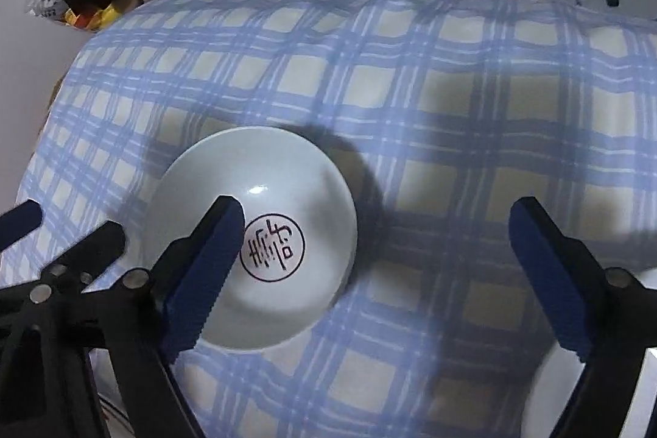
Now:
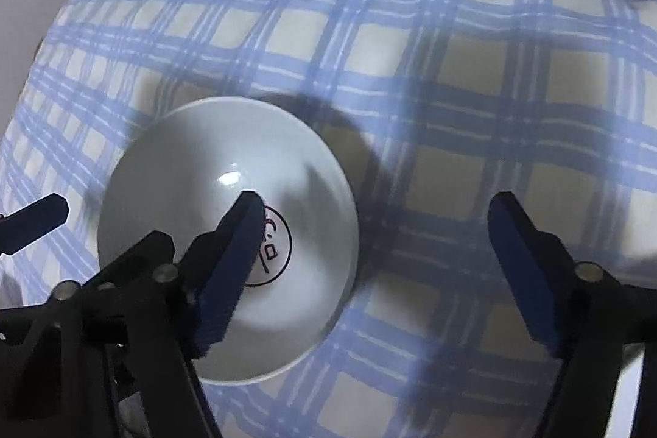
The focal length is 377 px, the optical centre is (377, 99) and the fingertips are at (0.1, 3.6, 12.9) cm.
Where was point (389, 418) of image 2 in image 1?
[390, 387]
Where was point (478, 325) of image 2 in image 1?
[462, 300]
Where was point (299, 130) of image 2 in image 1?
[312, 152]
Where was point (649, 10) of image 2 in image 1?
[601, 34]
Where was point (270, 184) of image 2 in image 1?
[287, 197]
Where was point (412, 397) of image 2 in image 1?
[409, 366]
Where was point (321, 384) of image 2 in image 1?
[331, 361]
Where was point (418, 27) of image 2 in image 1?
[401, 66]
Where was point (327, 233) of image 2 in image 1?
[333, 232]
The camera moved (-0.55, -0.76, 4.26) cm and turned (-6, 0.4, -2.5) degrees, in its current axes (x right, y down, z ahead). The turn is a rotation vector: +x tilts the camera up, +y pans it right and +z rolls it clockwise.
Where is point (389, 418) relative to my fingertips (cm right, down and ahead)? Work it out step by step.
Match in image 1: (390, 387)
Lens distortion: too large to triangulate
Depth by eye ≈ 11.1 cm
Right of the camera ≈ 0.5 cm
Down from the camera ≈ 12.9 cm
From the fingertips = (right, down, depth) - fingertips = (0.5, 12.9, 11.1) - (0.1, 3.6, 12.9) = (0.4, 9.3, -1.8) cm
Is that point where the fingertips would close? no
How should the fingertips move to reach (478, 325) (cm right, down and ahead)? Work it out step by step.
Match in image 1: (462, 300)
Lens distortion: too large to triangulate
Depth by eye ≈ 12.1 cm
Right of the camera ≈ 3.9 cm
Down from the camera ≈ 8.6 cm
From the fingertips = (right, down, depth) - fingertips = (3.9, 8.6, 12.1) - (0.1, 3.6, 12.9) = (3.8, 5.0, -0.8) cm
Is that point where the fingertips would close? no
